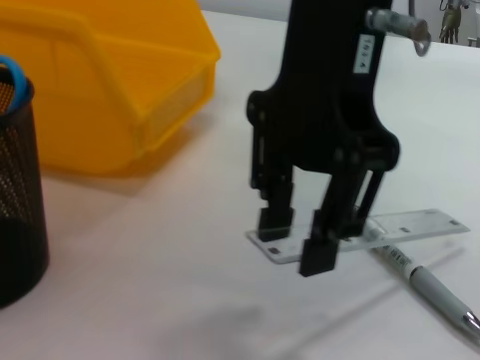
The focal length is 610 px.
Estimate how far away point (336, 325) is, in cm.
32.4
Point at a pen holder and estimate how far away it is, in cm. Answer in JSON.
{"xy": [23, 229], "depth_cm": 31.3}
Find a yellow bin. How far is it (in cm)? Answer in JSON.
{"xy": [114, 45], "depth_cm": 51.4}
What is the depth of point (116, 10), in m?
0.50
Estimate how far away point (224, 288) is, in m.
0.34
